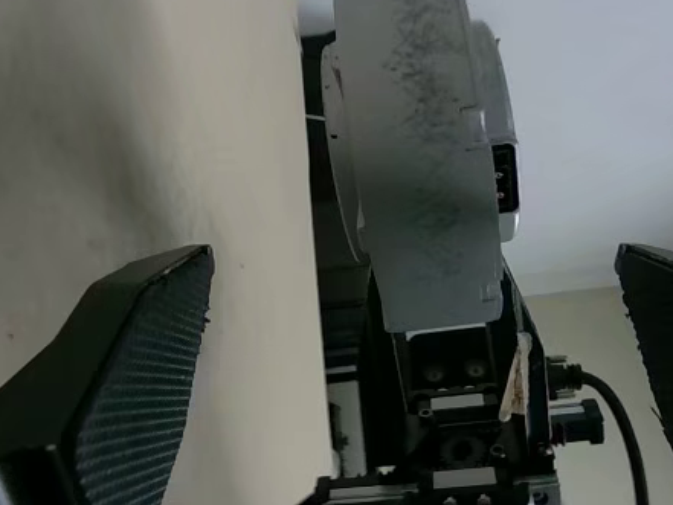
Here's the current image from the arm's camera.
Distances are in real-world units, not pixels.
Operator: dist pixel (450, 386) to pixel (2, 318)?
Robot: That's roughly 118 mm.
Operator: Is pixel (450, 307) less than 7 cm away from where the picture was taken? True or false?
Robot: False.
